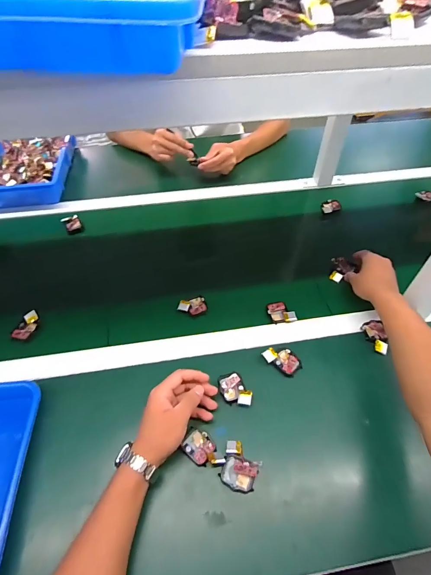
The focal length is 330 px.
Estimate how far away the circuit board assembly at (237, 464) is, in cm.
44.4
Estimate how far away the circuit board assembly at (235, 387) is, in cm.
50.6
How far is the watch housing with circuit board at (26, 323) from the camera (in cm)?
58.7
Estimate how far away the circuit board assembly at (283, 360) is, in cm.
53.7
